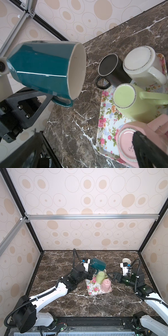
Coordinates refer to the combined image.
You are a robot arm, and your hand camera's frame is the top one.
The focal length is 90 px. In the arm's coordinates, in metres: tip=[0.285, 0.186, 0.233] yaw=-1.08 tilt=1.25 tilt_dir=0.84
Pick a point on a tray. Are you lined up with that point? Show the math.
Tray: at (106, 131)
Where the gripper would land if lowered straight down: (156, 149)
Error right in the image ≈ -0.133 m
Error up in the image ≈ 0.055 m
Image right, in the arm's axes = (cos(yaw), sin(yaw)) = (cos(-1.08), sin(-1.08)) = (0.471, -0.882)
Image up, in the arm's axes = (-sin(yaw), cos(yaw)) = (0.882, 0.471)
Move = error right * image right + error up * image up = -0.133 * (0.471, -0.882) + 0.055 * (0.882, 0.471) = (-0.014, 0.143) m
Goal = tip + move = (0.285, 0.186) + (-0.014, 0.143) = (0.271, 0.329) m
Length of the move = sqrt((-0.014)^2 + 0.143^2) = 0.144 m
Lined up (within 0.02 m)? 0.144 >= 0.02, so no
